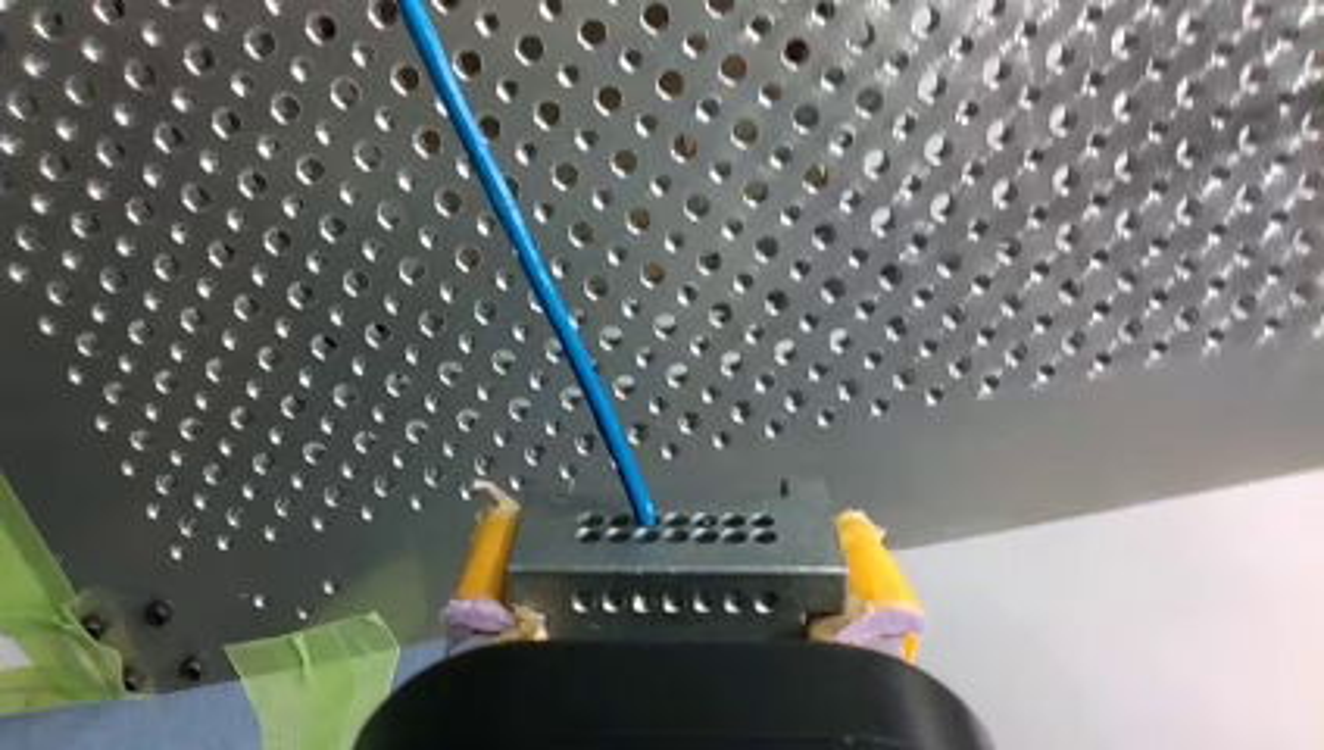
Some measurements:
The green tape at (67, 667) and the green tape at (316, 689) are 4 in apart.
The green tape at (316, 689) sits 16 in from the camera.
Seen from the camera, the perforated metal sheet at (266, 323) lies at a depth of 13 in.
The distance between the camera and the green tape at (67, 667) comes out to 16 in.
